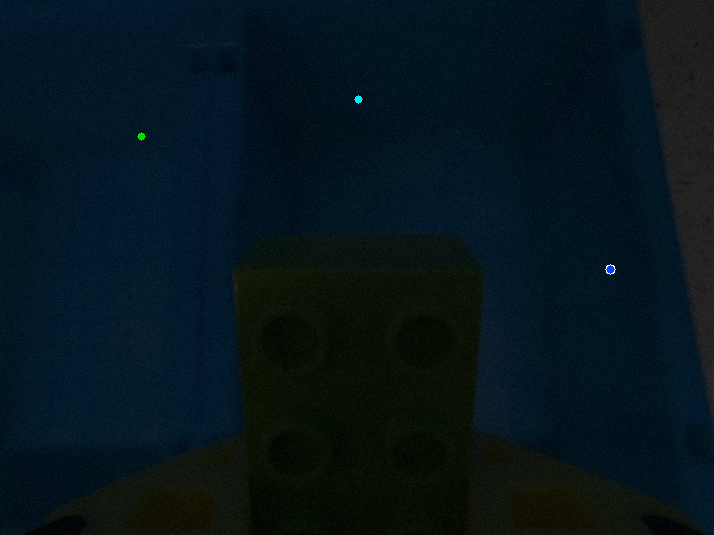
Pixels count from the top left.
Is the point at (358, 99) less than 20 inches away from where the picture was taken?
Yes
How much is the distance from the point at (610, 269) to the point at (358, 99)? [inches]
~5.6 inches
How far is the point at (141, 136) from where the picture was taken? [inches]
Approximately 11.1 inches.
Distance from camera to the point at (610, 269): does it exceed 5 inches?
Yes
